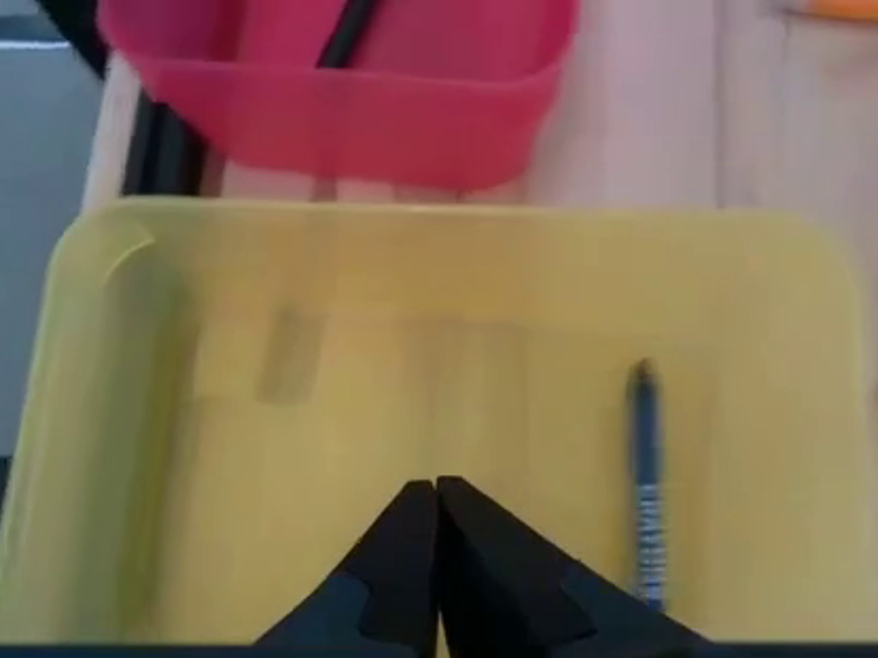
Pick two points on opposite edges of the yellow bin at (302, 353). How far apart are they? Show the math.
Real size ≈ 18.8 cm
Opposite edges: (24, 421), (868, 421)
Size in pixels = 868 - 24 = 844 px
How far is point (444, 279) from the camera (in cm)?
20.7
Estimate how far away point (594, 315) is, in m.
0.21
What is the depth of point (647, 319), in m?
0.21
